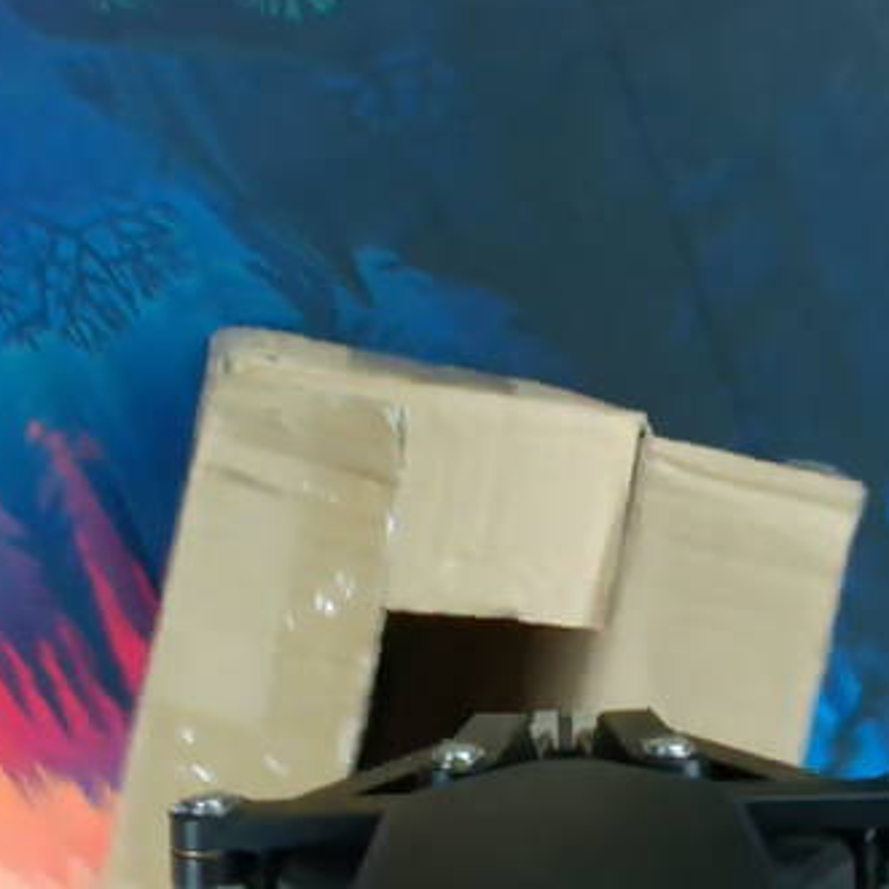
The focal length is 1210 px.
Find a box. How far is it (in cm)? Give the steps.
Position in the image: (629, 589)
Edge pixels: (166, 604), (806, 733)
Span in pixels = √((806 − 166)² + (733 − 604)²) = 653 px
Actual span ≈ 16.0 cm
Distance from the camera = focal length × actual span ÷ span in pixels = 1210 × 16.0 ÷ 653 = 29.6 cm
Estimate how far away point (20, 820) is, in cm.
41.2
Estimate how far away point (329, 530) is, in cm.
26.2
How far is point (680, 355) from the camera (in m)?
0.465
